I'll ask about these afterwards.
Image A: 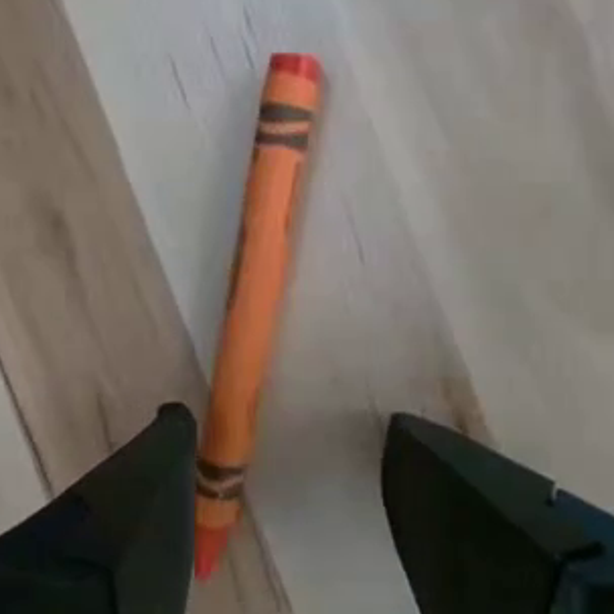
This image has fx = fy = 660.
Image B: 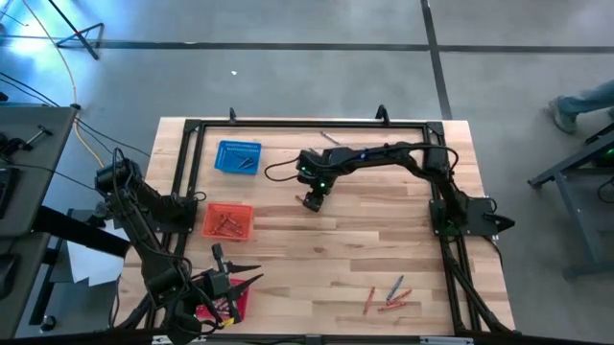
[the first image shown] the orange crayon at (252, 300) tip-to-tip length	9.2 centimeters
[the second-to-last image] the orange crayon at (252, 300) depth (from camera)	10.7 centimeters
